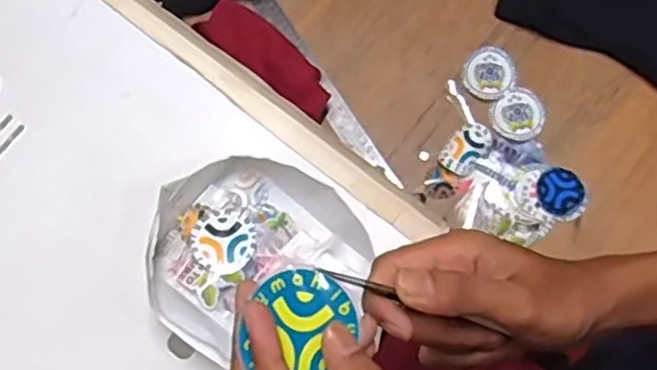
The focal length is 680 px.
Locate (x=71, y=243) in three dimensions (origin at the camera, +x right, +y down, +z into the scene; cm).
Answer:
(-22.4, 5.1, 59.2)

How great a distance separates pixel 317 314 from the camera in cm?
31.6

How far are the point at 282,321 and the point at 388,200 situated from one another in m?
0.293

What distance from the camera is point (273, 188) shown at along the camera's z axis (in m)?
0.584

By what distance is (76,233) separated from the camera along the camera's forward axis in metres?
0.594

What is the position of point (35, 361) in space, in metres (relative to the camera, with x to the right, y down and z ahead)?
(-0.245, 0.148, 0.569)

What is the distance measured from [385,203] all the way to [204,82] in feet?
0.637

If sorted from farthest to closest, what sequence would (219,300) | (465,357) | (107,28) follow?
(107,28) → (219,300) → (465,357)

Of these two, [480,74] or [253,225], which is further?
[480,74]

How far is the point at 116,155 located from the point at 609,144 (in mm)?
518

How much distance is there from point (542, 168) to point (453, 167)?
0.318 feet

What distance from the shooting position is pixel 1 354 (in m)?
0.567

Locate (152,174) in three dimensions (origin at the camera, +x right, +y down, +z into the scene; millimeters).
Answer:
(-156, -9, 604)

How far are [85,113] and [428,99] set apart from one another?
371mm

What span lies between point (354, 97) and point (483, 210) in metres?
0.192

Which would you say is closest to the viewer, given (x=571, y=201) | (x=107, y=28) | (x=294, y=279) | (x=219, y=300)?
(x=294, y=279)

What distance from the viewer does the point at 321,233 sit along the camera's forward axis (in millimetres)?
577

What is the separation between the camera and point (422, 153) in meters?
0.761

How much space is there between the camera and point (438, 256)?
351 millimetres

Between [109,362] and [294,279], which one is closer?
[294,279]

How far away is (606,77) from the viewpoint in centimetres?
76.9

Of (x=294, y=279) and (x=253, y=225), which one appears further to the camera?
(x=253, y=225)

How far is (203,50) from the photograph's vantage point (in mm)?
627
